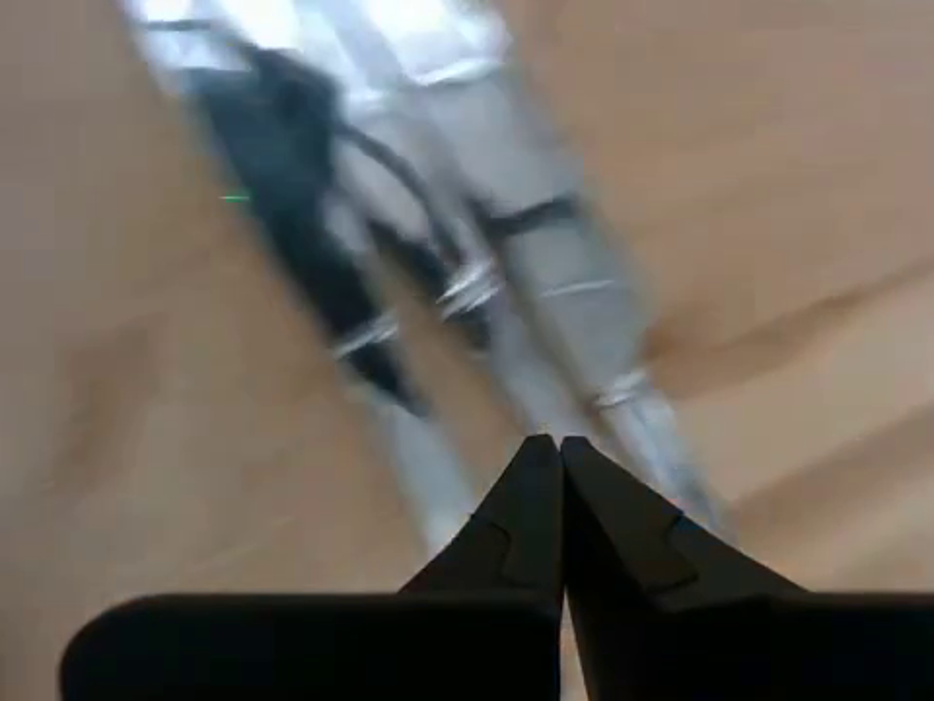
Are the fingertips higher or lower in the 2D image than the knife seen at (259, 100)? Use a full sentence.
The fingertips are lower in the 2D image.
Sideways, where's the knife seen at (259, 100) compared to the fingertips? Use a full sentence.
For the fingers to line up with the knife seen at (259, 100), the hand should shift 4.8 centimetres left.
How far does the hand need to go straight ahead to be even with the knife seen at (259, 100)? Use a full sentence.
Along where the gripper points, the separation between its tips and the knife seen at (259, 100) is 1.2 centimetres.
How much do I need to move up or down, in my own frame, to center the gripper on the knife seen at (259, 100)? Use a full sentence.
To line the gripper up with the knife seen at (259, 100) in its own frame, it must move 6.0 centimetres up.
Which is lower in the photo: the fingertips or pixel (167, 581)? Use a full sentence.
In the photo, pixel (167, 581) appears lower than the fingertips.
